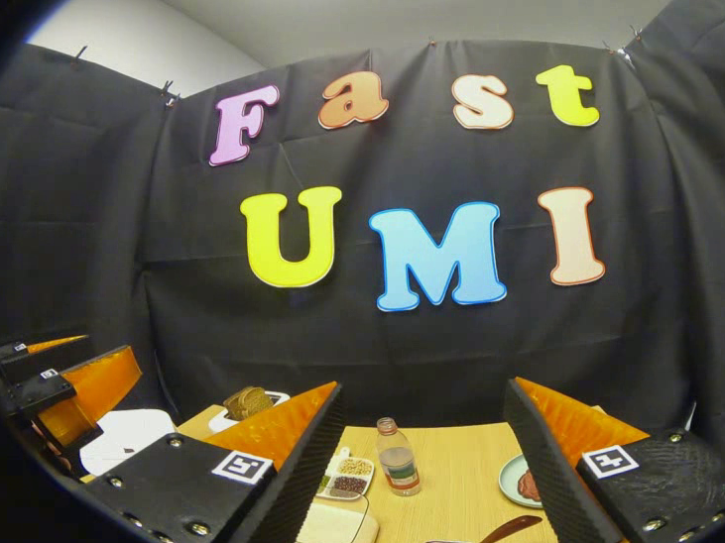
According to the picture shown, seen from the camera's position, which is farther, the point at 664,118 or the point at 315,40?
the point at 315,40

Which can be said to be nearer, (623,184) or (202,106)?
(623,184)

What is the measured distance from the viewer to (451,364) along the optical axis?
2.585 feet

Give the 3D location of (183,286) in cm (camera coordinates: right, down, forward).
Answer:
(-61.3, 6.7, 96.6)

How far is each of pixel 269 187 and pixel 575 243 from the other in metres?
0.905

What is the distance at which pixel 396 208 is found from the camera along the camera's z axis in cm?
83.5

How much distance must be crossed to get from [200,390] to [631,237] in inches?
58.90

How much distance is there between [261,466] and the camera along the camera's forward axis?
7.4 cm

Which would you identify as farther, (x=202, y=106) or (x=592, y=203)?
(x=202, y=106)

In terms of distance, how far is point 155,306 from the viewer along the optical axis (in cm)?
95.0

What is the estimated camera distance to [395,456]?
0.432 metres

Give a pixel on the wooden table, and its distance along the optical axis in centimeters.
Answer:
[459, 474], 48.9 centimeters

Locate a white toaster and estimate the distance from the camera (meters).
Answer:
(219, 422), 0.544 meters

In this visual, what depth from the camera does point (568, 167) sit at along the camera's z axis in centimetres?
72.7

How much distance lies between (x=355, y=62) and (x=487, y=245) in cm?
83.6

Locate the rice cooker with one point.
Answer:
(123, 437)

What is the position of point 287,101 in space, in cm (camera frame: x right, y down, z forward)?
(-28.6, -64.2, 92.9)

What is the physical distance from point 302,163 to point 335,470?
2.988 ft

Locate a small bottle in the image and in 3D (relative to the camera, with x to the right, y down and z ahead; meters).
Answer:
(401, 462), at (0.045, 0.353, 0.432)

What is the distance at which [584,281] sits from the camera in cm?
70.1

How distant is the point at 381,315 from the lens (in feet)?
2.746
